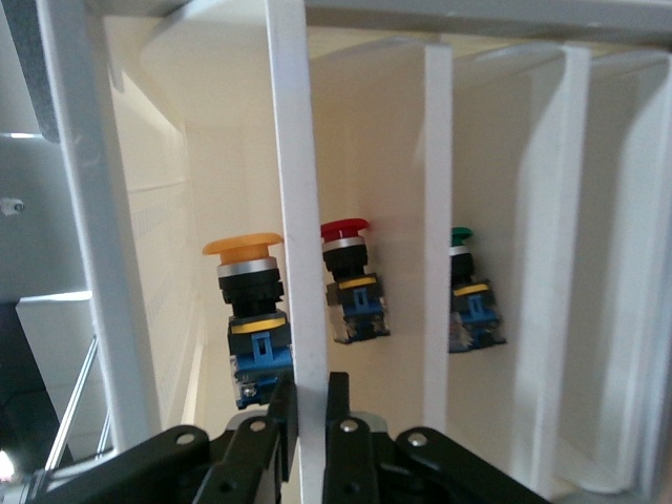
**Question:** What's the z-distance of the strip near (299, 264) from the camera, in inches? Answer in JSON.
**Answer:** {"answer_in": 5.3}

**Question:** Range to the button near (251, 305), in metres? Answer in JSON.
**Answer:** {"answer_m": 0.204}

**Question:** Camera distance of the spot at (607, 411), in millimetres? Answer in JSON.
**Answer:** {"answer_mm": 251}

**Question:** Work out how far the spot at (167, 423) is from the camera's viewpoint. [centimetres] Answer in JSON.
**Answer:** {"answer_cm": 20.1}

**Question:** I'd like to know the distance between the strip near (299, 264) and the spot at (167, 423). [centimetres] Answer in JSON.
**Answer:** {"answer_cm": 12.7}

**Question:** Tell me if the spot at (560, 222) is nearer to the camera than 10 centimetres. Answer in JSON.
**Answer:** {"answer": false}

